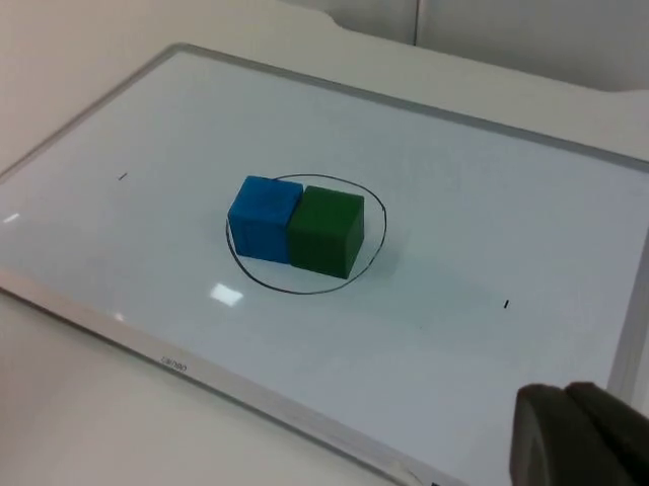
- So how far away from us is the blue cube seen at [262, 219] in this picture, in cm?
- 48.1cm.
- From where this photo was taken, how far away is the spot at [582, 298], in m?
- 0.483m.
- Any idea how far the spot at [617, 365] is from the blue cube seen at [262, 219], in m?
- 0.280m.
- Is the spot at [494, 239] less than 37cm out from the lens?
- Nope.
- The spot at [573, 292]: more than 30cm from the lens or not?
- Yep.
